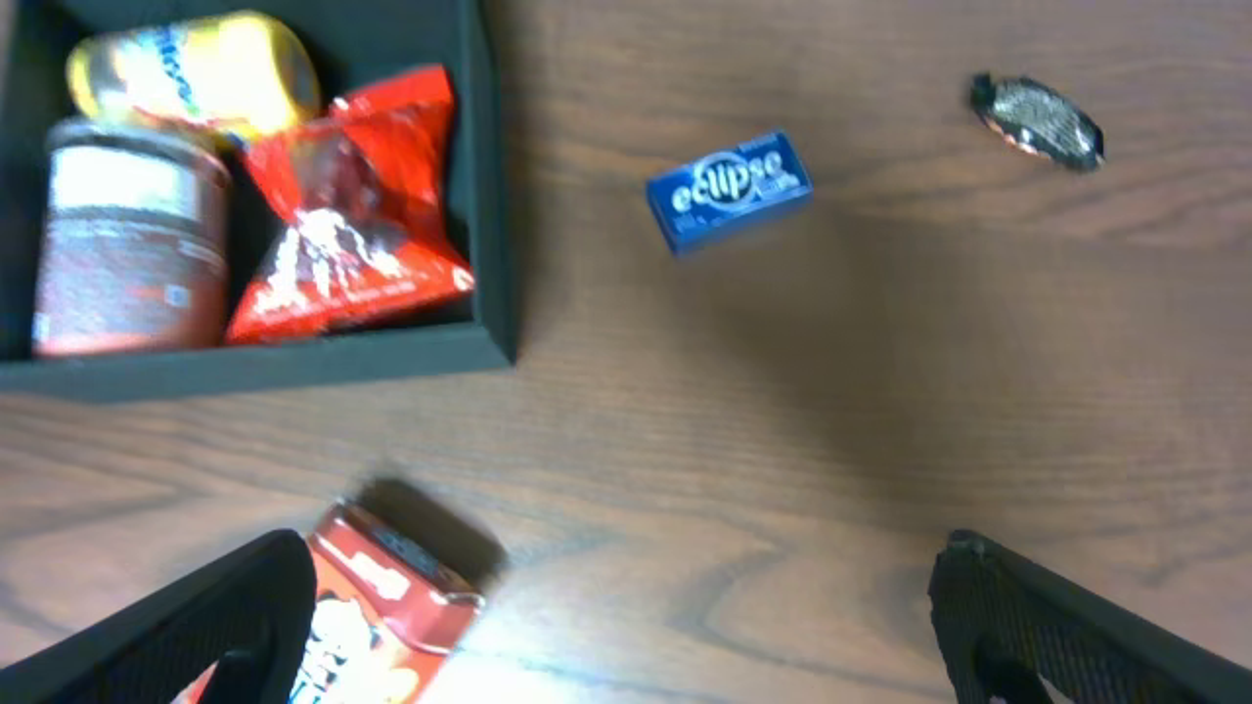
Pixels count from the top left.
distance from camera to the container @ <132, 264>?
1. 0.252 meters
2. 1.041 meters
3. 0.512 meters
1

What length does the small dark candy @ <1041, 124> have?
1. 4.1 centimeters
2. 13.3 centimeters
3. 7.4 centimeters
3

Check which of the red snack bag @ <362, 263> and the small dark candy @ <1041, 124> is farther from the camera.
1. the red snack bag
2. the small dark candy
2

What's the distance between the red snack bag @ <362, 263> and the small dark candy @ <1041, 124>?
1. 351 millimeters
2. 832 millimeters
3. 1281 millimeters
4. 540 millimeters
1

